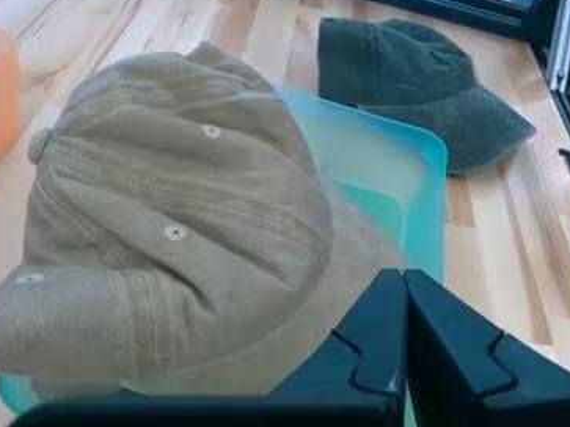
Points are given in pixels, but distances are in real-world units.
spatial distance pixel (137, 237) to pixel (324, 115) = 0.21 m
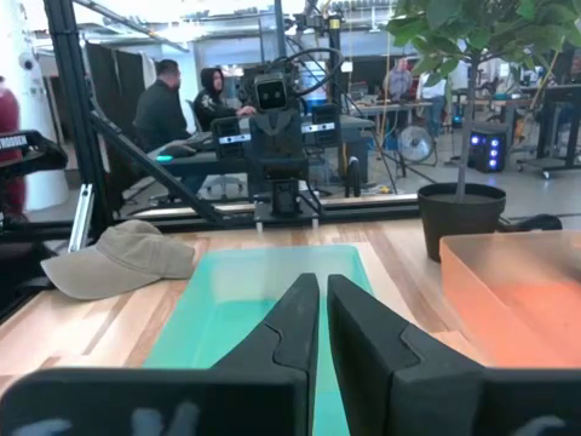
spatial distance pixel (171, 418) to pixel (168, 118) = 2.80 m
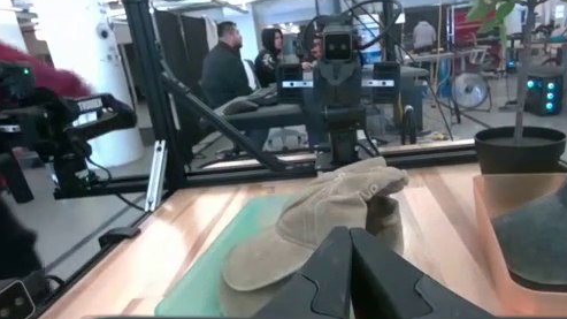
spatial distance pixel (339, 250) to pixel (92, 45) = 3.96 m
